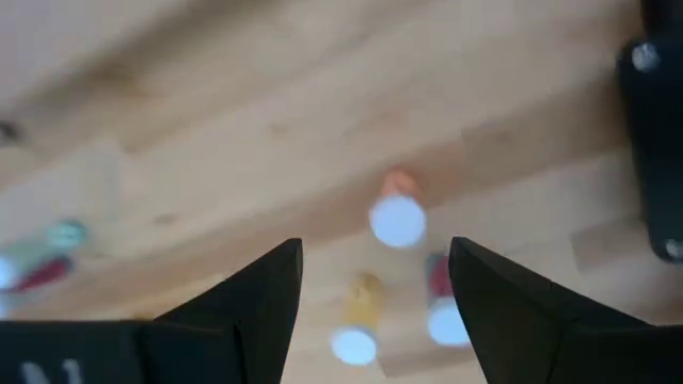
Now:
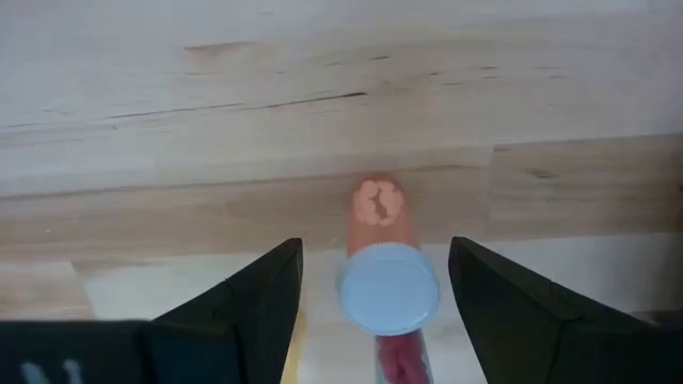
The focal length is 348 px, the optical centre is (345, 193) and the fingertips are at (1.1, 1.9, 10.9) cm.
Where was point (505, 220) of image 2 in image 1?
[489, 174]
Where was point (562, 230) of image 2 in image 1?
[534, 169]
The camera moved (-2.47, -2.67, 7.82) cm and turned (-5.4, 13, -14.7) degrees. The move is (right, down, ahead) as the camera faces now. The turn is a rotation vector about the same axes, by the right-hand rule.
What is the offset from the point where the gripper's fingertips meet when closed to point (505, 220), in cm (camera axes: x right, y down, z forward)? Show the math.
In image 1: (489, 174)
Lens distortion: small
With the camera's turn undone = (489, 174) rotated by (5.4, -13, 14.7) degrees = (408, 169)
Disparity in x = 408 - 505 = -97 px
Pixels from centre = 408 - 345 = 63 px
Depth = (focal length · move right - pixels from centre · move ahead) / disparity = (348 · (-2.47) - 63 · 7.82) / (-97) = (-859.56 - 492.66) / (-97) = -1352.22 / (-97) = 13.9 cm
Right of the camera = (x - centre x) · depth / focal length = (505 - 345) · 13.9 / 348 = 6.4 cm
Down from the camera = (y - centre y) · depth / focal length = (220 - 193) · 13.9 / 348 = 1.1 cm
Offset = (right, down, depth) - fingertips = (6.4, 1.1, 13.9) - (1.1, 1.9, 10.9) = (5.3, -0.8, 3.0) cm
Is that point where the fingertips would close? no
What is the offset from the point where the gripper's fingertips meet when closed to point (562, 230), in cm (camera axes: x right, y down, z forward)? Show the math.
In image 1: (534, 169)
Lens distortion: small
With the camera's turn undone = (534, 169) rotated by (5.4, -13, 14.7) degrees = (447, 175)
Disparity in x = 447 - 562 = -115 px
Pixels from centre = 447 - 345 = 102 px
Depth = (focal length · move right - pixels from centre · move ahead) / disparity = (348 · (-2.47) - 102 · 7.82) / (-115) = (-859.56 - 797.64) / (-115) = -1657.2 / (-115) = 14.4 cm
Right of the camera = (x - centre x) · depth / focal length = (562 - 345) · 14.4 / 348 = 9.0 cm
Down from the camera = (y - centre y) · depth / focal length = (230 - 193) · 14.4 / 348 = 1.5 cm
Offset = (right, down, depth) - fingertips = (9.0, 1.5, 14.4) - (1.1, 1.9, 10.9) = (7.9, -0.4, 3.5) cm
Is that point where the fingertips would close? no
